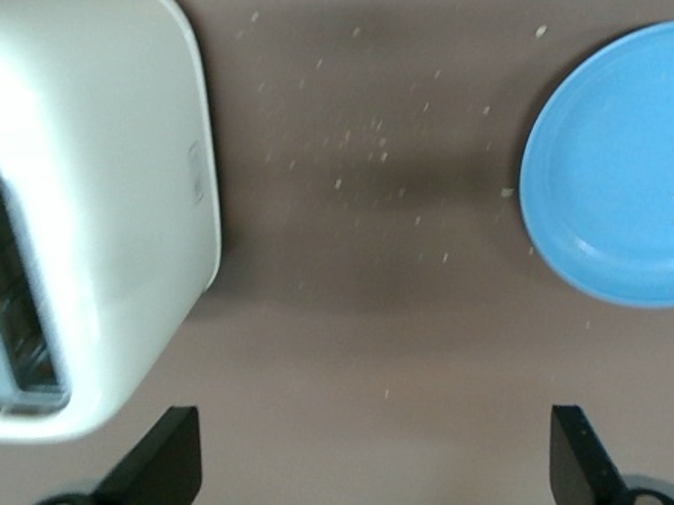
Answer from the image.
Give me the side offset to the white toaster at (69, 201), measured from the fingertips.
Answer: left by 13.8 cm
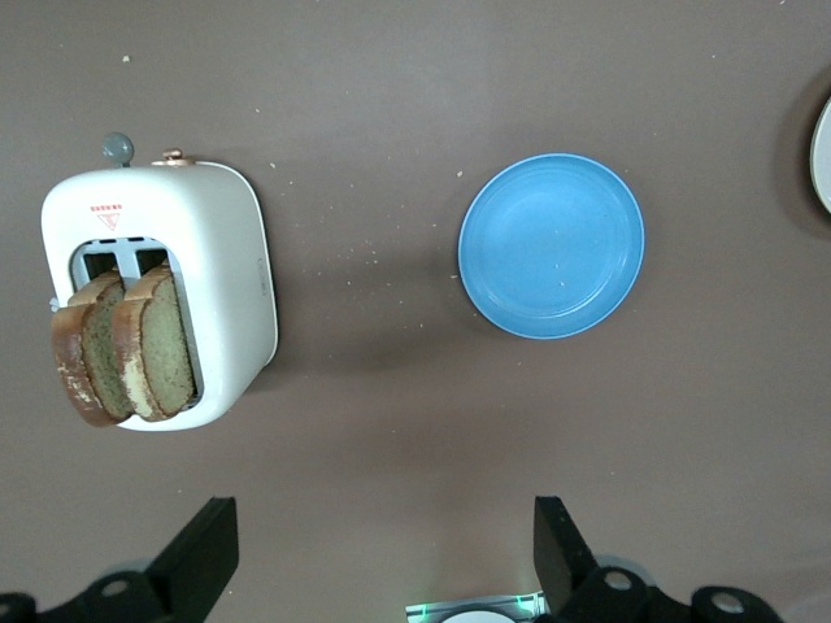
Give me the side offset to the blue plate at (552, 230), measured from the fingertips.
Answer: right by 15.3 cm
